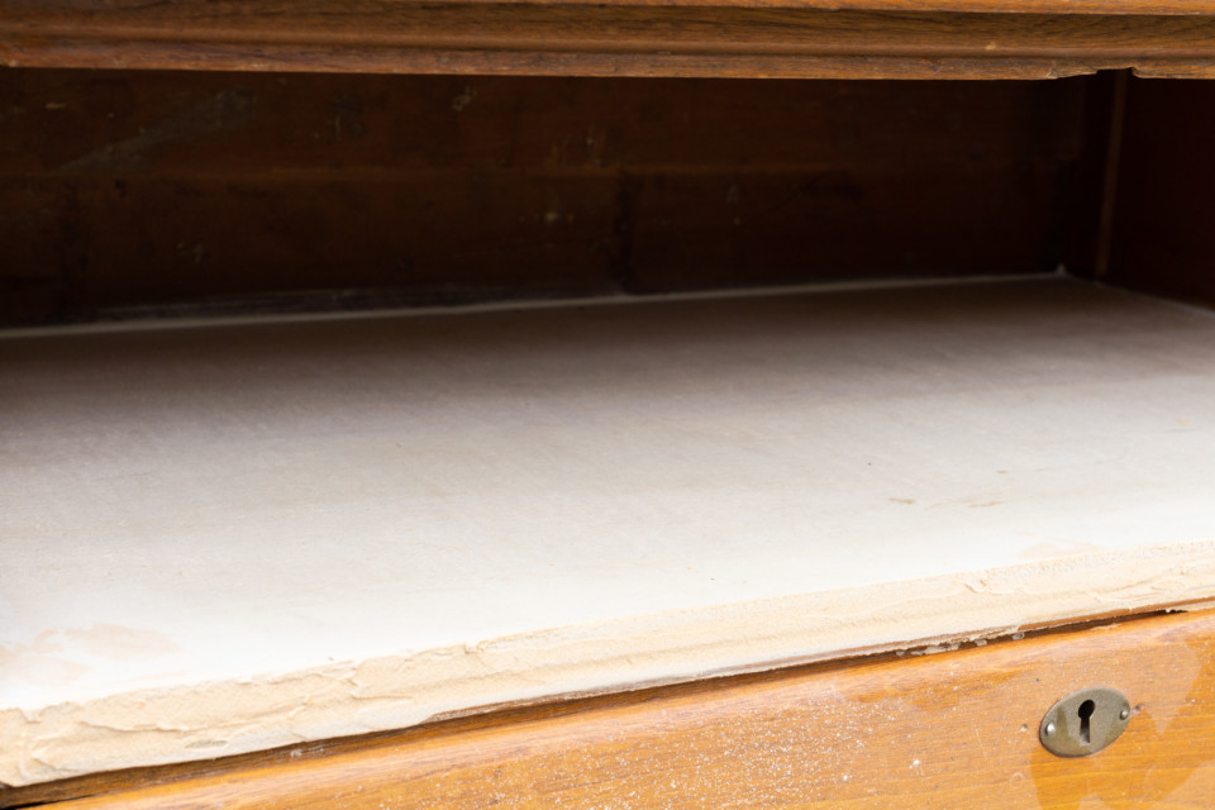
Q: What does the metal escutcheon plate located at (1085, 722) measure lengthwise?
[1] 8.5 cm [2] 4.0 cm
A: 2
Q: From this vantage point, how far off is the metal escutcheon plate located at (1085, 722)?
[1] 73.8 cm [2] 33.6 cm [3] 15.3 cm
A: 1
